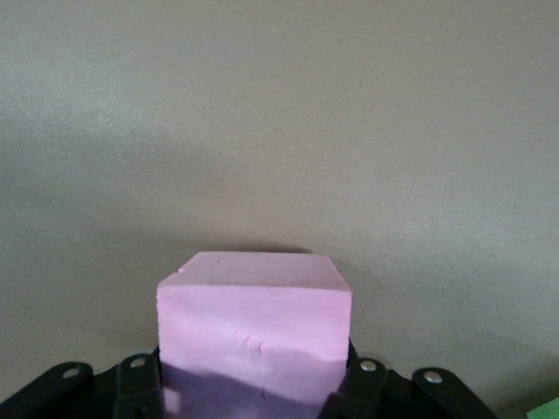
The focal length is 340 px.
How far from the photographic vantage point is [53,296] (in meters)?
0.172

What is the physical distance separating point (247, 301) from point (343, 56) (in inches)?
5.30

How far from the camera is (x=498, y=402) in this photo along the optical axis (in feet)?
0.624

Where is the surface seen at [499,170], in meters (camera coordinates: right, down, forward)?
(0.118, -0.023, 0.182)

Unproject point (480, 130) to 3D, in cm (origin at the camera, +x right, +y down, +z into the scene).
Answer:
(10.6, -4.4, 18.0)

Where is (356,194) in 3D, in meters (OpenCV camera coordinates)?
(0.039, -0.010, 0.178)

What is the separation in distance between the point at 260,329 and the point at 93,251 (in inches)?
4.40

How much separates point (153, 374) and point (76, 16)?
0.559ft

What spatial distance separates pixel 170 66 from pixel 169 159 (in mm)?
46

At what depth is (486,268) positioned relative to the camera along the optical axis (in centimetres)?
18.5

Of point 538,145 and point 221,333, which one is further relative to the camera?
point 538,145

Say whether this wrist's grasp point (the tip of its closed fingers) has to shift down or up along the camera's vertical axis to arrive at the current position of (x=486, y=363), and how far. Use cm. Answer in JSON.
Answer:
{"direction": "down", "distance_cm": 2.2}

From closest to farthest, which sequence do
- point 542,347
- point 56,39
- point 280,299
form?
point 280,299
point 56,39
point 542,347

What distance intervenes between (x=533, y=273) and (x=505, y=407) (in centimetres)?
7.8

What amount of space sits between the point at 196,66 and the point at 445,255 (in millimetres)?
164

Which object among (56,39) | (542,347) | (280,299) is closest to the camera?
(280,299)

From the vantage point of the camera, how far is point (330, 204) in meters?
0.178

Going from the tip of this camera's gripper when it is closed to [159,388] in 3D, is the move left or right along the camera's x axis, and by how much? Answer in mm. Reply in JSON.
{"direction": "left", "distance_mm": 24}

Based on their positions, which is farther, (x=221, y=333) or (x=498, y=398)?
(x=498, y=398)

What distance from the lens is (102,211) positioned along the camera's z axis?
0.171m

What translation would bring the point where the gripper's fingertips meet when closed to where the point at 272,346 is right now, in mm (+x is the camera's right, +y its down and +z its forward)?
(7, -20, -56)

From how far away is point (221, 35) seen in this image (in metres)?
0.169

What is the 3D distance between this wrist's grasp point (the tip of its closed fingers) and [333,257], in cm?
5.6

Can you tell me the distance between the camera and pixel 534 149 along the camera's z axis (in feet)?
0.598

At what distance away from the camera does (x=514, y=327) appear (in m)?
0.188

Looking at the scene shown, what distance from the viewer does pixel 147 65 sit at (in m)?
0.168
